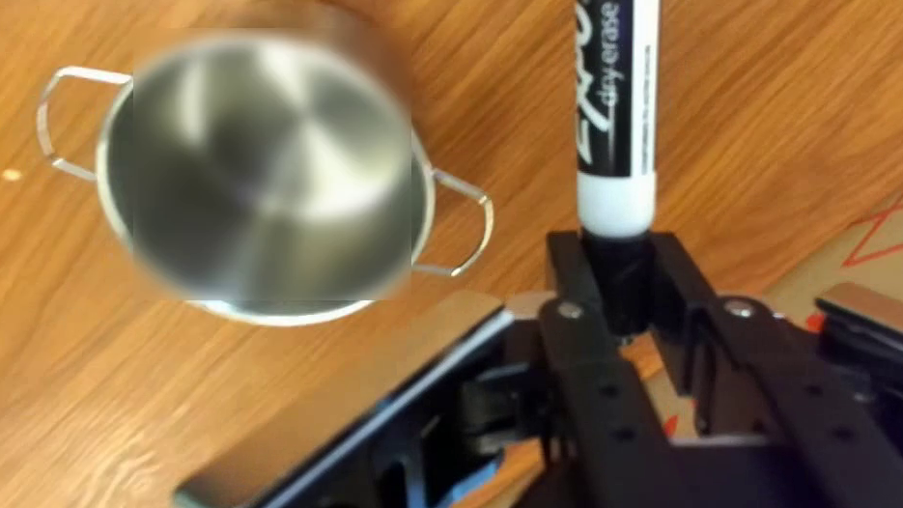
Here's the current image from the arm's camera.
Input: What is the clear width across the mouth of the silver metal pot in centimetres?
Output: 9.0
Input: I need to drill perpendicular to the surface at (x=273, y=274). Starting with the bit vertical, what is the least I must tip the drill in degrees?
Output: 90
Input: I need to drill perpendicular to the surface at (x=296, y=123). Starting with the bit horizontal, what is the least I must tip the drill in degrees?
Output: 88
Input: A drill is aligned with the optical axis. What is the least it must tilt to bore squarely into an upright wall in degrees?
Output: 59
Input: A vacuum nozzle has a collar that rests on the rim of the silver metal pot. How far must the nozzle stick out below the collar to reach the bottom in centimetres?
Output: 6.8
